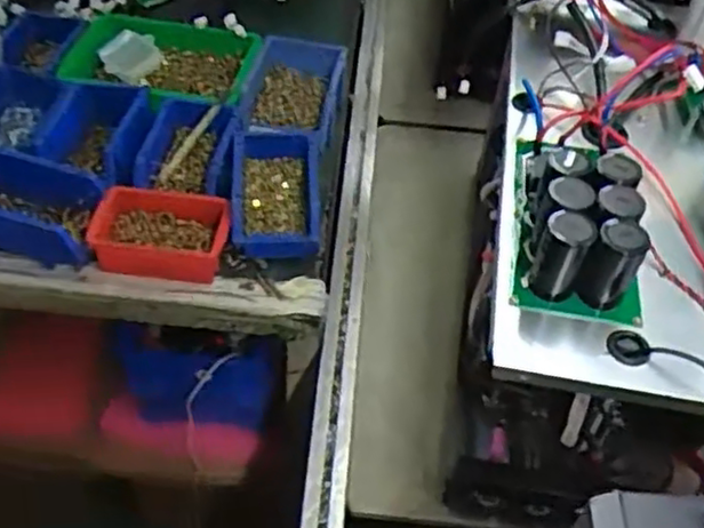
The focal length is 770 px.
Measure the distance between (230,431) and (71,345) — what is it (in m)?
0.250

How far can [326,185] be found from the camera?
0.991 meters

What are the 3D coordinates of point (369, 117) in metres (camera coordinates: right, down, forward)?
(0.026, -0.213, 1.112)

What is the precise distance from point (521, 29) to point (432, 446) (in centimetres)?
45.5

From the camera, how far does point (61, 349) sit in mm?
1017

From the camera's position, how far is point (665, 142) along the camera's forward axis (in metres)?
0.725

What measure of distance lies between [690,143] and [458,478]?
37.4 cm

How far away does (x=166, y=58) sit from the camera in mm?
1099

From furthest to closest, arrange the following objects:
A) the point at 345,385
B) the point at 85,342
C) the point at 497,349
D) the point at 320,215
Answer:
1. the point at 85,342
2. the point at 320,215
3. the point at 345,385
4. the point at 497,349

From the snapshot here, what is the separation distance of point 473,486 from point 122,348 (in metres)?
0.546

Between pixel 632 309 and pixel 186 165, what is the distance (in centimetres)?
60.1

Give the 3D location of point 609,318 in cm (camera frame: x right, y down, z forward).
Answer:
(18.7, 3.9, 55.8)

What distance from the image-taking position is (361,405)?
799 mm

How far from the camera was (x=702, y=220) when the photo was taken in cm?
69.0

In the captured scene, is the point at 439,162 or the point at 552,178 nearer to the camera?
the point at 552,178

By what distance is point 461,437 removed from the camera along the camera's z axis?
765 millimetres

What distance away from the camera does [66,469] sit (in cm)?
108.7

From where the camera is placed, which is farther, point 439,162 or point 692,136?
point 439,162

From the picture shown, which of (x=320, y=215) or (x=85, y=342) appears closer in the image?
(x=320, y=215)

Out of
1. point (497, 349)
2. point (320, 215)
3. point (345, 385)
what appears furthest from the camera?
point (320, 215)

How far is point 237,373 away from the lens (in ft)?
3.348

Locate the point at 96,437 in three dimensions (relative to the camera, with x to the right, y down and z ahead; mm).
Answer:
(-357, 242, 1069)

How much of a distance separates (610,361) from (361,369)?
13.34 inches
